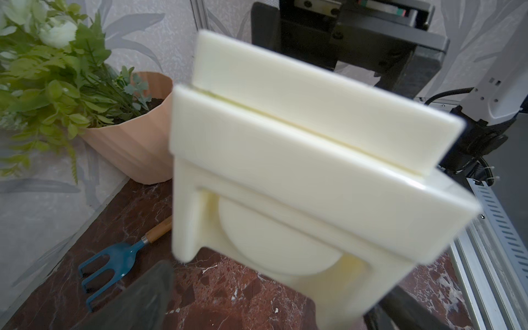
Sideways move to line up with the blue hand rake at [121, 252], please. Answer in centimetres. 25.7 cm to the left
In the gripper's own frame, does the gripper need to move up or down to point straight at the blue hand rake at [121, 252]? down
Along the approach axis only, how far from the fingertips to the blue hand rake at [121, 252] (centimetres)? approximately 17.0 cm
